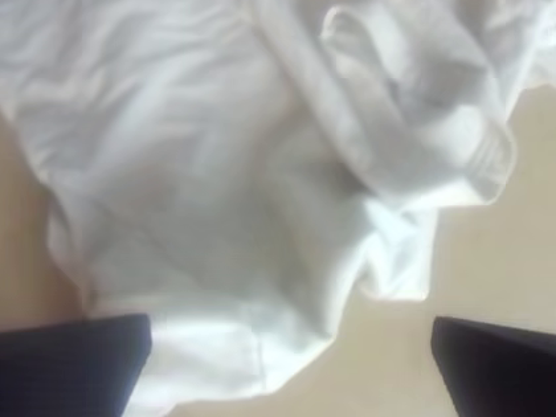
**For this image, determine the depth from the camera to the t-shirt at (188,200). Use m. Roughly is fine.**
Approx. 0.24 m.

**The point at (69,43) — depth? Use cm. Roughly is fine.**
Approx. 27 cm.

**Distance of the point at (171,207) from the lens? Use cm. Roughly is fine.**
Approx. 24 cm.

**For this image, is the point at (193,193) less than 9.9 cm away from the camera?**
No.

